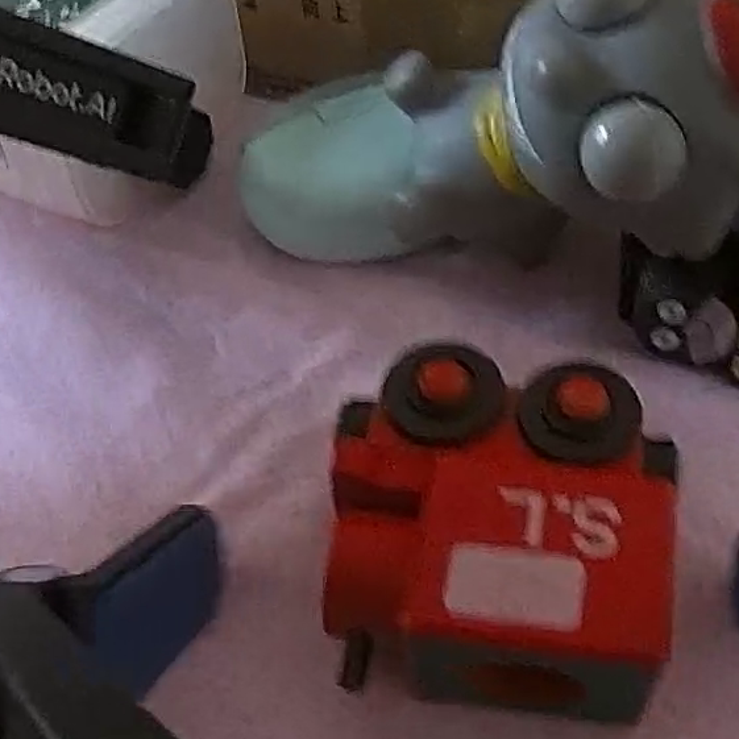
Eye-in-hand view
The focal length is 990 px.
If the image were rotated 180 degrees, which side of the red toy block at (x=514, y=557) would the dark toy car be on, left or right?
left
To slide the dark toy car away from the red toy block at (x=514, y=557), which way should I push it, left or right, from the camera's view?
right
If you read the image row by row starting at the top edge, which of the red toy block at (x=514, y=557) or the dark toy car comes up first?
the dark toy car
